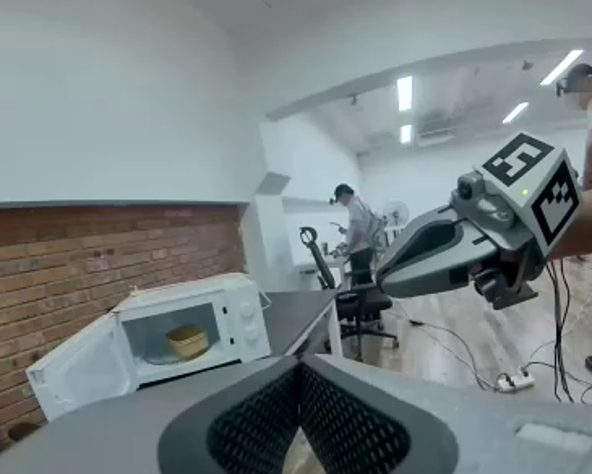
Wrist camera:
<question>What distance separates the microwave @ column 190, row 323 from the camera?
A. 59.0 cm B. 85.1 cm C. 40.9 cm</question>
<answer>B. 85.1 cm</answer>
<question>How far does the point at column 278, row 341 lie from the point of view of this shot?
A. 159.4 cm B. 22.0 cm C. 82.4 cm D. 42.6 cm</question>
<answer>C. 82.4 cm</answer>
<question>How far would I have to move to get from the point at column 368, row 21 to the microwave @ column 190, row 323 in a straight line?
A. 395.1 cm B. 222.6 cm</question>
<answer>B. 222.6 cm</answer>
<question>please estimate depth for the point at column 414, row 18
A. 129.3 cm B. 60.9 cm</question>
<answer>A. 129.3 cm</answer>
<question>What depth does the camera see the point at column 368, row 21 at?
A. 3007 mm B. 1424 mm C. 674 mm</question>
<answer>B. 1424 mm</answer>
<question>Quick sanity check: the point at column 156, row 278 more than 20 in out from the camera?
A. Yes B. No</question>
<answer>A. Yes</answer>
